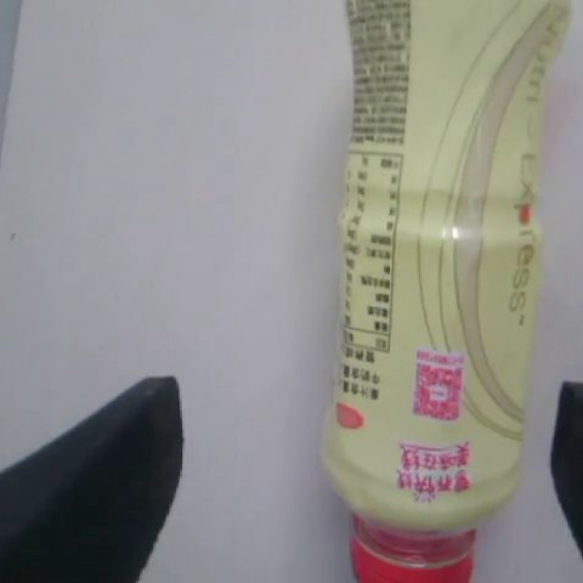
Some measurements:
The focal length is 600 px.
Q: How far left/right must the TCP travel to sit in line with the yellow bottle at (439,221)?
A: right 1.7 cm
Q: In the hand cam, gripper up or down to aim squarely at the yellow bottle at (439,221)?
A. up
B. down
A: A
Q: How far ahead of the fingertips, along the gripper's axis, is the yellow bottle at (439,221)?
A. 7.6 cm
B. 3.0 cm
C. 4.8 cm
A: C
